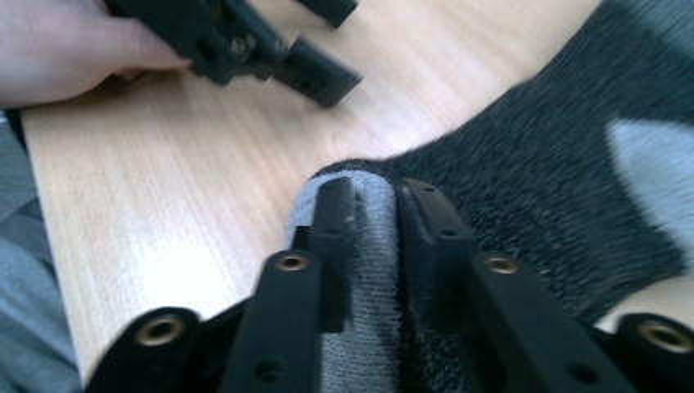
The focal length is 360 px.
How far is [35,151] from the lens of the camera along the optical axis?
0.18 m

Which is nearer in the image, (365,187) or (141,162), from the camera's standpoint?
(365,187)

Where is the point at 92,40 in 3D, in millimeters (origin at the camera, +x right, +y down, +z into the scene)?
(-110, -68, 153)

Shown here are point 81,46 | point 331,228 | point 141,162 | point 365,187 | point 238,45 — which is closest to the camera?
point 331,228

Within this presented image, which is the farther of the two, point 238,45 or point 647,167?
point 647,167

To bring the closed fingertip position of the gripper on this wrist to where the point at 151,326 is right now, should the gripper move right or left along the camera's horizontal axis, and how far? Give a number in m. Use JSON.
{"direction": "left", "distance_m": 0.041}

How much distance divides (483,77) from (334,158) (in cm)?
10.0

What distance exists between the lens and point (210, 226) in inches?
6.38

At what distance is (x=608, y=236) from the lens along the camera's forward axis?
0.14m

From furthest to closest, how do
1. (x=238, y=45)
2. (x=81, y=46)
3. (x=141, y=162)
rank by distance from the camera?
(x=141, y=162) > (x=81, y=46) > (x=238, y=45)

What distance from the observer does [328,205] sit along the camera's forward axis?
0.09 m

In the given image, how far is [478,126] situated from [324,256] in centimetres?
13.7

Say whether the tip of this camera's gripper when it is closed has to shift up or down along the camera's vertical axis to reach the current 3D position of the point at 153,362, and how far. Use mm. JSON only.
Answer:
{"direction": "down", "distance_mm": 18}

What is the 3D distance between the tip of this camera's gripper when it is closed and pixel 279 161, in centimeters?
8.2

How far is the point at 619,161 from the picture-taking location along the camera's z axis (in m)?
0.17

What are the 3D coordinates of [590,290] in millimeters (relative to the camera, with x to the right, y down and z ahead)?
(89, 35, 129)

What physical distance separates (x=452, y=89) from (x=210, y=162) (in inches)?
5.34

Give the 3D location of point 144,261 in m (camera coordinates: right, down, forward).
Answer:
(-0.088, 0.028, 0.155)

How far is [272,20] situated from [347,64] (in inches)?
2.53

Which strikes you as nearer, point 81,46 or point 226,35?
point 226,35

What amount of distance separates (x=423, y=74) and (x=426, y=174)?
6.9 cm

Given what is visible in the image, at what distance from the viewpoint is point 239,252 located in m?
0.16

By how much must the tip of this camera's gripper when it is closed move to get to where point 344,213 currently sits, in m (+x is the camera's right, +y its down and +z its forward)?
(-0.009, -0.002, -0.027)

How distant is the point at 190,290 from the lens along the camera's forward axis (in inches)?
5.84

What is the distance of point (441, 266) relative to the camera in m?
0.07

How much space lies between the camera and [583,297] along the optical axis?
12.7 centimetres

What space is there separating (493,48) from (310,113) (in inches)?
4.68
